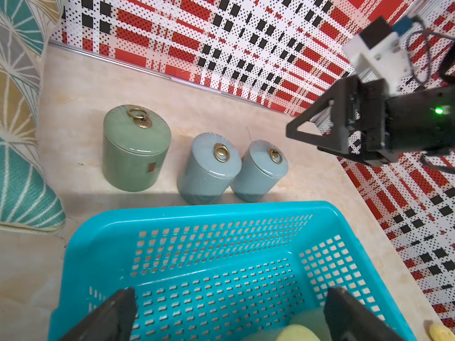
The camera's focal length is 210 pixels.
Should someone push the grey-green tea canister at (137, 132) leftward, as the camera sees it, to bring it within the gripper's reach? No.
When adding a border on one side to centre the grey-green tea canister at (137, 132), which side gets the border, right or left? Left.
